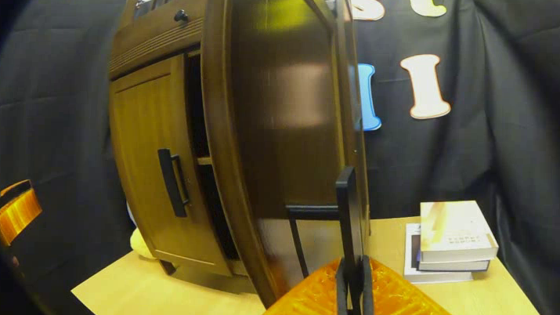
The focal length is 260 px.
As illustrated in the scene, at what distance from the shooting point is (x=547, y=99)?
390 millimetres

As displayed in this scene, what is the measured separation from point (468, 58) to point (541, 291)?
105.4 centimetres

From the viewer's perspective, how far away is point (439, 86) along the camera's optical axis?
28.40 inches

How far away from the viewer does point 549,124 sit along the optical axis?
407mm

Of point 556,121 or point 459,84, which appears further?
point 459,84

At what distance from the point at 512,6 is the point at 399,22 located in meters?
0.438

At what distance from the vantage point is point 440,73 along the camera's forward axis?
711mm

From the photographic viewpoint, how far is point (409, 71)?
2.392ft

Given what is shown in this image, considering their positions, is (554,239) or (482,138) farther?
(482,138)

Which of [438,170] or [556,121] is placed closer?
[556,121]

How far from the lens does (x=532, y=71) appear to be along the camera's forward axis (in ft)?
1.394

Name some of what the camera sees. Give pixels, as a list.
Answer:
- handle [348,210]

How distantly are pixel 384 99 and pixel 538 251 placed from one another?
863mm

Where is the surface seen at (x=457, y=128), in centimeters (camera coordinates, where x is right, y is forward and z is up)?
(63.6, 74.2, 12.1)

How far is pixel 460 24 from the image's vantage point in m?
0.652

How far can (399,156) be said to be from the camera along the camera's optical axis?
0.803 metres

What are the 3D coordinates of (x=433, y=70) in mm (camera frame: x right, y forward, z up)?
(519, 711, 359)

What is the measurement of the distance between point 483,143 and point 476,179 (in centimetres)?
16.8
